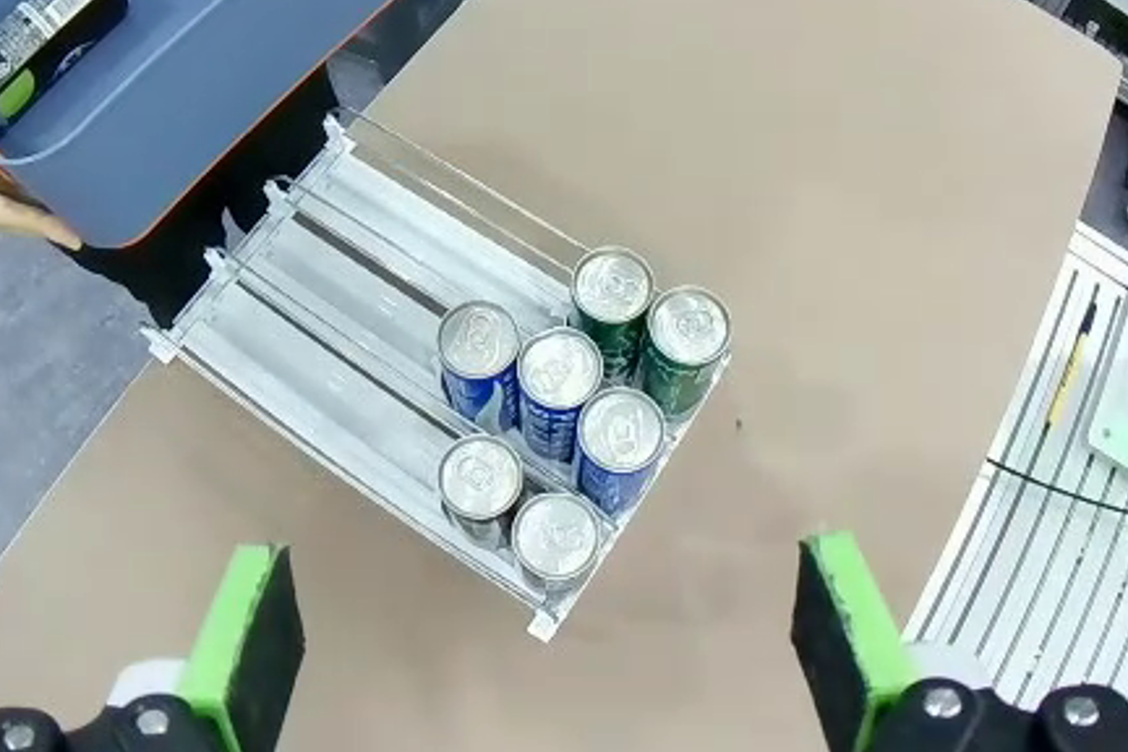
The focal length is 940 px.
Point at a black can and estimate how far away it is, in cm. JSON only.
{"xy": [79, 3], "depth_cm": 50.8}
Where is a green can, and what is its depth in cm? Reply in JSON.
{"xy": [688, 325], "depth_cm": 57.0}
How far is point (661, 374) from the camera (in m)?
0.585
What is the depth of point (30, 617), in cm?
60.9
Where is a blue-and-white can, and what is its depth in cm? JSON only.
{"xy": [617, 442], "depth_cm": 53.8}
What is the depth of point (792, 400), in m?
0.698
